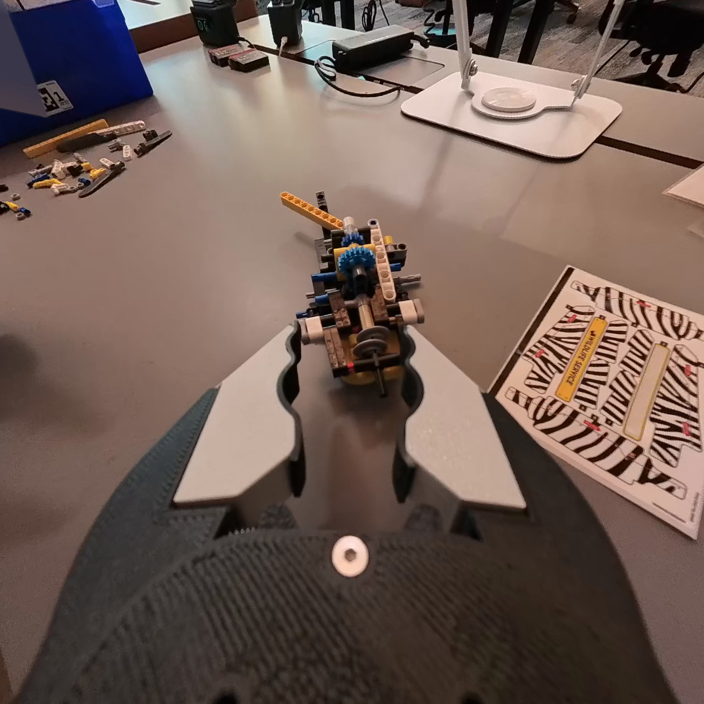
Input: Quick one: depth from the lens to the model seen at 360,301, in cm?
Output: 17.0 centimetres.
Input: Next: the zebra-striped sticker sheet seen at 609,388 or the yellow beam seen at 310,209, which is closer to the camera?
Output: The zebra-striped sticker sheet.
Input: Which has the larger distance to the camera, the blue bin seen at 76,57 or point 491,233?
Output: The blue bin seen at 76,57.
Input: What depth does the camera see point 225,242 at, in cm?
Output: 26.6 centimetres.
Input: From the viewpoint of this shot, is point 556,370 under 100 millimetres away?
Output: No.
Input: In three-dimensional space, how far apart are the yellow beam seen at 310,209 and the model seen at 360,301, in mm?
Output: 119 millimetres.
